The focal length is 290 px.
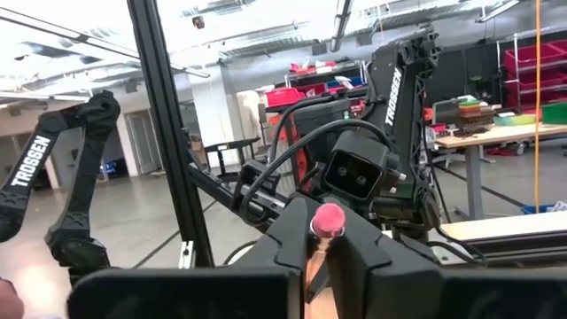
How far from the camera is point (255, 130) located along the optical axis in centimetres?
504.6

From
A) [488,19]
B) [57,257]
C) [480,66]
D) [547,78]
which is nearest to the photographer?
[57,257]

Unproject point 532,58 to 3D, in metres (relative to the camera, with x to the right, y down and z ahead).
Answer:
(3.056, -1.268, 3.507)

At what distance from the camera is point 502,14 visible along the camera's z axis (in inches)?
161.57

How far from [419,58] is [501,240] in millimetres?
334

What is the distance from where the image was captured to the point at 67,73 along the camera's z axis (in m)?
4.422

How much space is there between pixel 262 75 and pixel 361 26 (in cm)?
177.5

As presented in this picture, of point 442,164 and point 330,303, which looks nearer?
point 330,303

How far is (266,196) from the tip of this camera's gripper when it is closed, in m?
0.166

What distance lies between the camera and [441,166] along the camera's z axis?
3778 millimetres

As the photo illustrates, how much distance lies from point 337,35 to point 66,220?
460.8 centimetres

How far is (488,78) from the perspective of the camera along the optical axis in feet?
12.356

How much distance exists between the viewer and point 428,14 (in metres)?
4.360

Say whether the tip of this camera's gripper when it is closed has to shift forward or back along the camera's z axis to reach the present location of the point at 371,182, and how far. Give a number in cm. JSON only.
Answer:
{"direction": "forward", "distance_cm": 14.0}

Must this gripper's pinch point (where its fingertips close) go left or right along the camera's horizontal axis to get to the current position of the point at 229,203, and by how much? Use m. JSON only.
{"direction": "left", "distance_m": 0.099}

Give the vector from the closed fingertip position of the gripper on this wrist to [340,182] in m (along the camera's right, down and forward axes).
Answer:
(0.041, 0.002, 0.155)

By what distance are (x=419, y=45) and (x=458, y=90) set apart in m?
4.059

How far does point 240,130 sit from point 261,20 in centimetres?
182.2

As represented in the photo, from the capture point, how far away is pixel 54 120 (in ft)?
1.723

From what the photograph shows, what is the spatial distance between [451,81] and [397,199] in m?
4.119

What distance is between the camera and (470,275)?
0.113 feet

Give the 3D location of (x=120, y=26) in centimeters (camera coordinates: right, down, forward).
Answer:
(-216.2, -176.3, 372.1)

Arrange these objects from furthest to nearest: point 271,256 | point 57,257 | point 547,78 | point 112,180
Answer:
point 112,180 → point 547,78 → point 57,257 → point 271,256

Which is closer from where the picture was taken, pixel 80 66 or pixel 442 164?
pixel 442 164

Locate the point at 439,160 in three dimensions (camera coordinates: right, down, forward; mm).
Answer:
(2065, 3, 3795)

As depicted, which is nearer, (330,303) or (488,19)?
(330,303)

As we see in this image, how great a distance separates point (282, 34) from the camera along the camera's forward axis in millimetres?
4590
